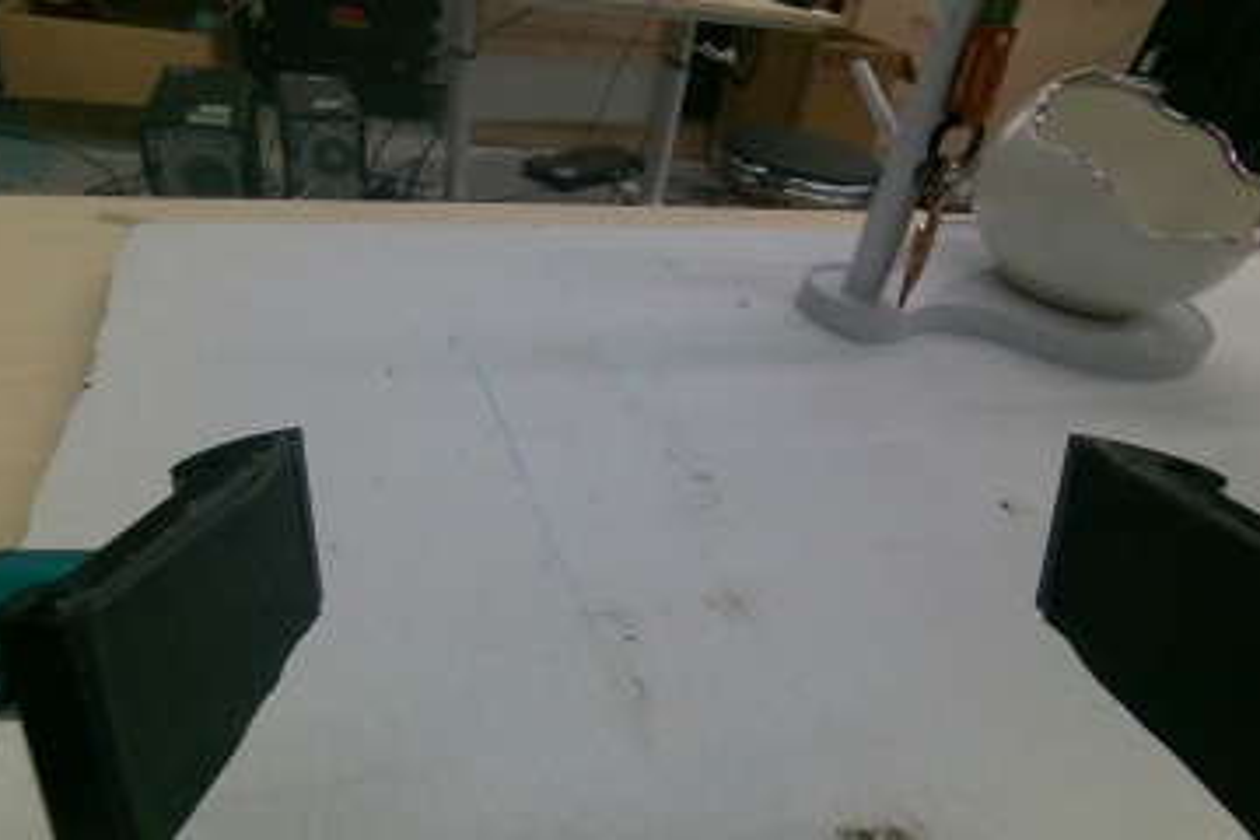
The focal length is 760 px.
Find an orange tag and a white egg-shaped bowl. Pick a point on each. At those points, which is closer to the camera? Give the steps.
Orange tag: at (992, 40), depth ≈ 29.7 cm
White egg-shaped bowl: at (1125, 211), depth ≈ 35.0 cm
Comparison: 29.7 < 35.0
Closer to the camera: orange tag
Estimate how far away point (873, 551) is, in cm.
24.6
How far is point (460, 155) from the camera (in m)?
1.796
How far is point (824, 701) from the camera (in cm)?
19.7
